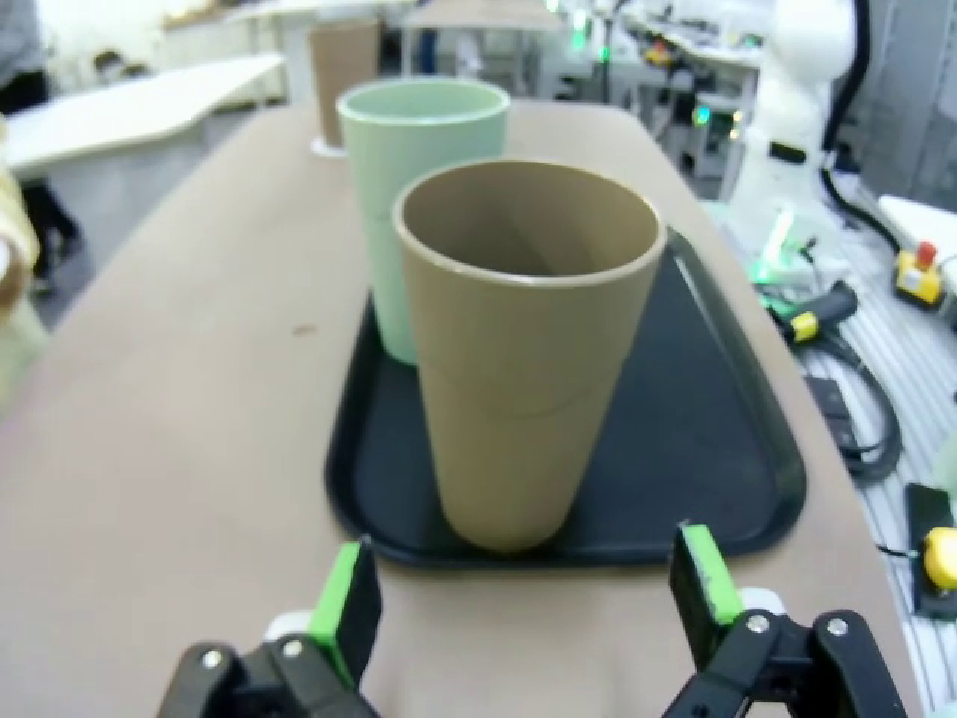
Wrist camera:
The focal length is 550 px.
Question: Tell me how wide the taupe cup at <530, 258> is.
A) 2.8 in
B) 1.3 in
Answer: A

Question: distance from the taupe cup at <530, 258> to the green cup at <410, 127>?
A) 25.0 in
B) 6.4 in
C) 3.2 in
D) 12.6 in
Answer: C

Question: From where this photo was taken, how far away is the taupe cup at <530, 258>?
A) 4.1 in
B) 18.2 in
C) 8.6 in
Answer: C

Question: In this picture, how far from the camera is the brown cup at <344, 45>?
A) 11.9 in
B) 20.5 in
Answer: B

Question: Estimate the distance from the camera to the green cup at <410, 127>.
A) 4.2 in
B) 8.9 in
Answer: B

